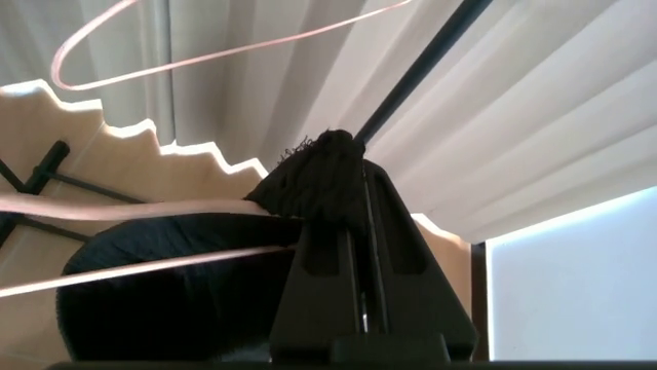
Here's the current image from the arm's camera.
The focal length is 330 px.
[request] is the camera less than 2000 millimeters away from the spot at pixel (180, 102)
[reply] Yes
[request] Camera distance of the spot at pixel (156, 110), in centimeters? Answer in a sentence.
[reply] In this image, the depth of the spot at pixel (156, 110) is roughly 113.5 centimeters.
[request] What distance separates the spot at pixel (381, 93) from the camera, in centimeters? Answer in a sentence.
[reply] The spot at pixel (381, 93) has a depth from the camera of 86.0 centimeters.
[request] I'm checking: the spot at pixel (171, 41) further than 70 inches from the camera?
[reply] No
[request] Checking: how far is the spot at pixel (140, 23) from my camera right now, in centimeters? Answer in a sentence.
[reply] Along the camera's viewing axis, the spot at pixel (140, 23) is 81.5 centimeters out.
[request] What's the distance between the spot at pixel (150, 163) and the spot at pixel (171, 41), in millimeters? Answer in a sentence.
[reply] In the real scene, the spot at pixel (150, 163) and the spot at pixel (171, 41) are separated by 446 millimeters, point to point.
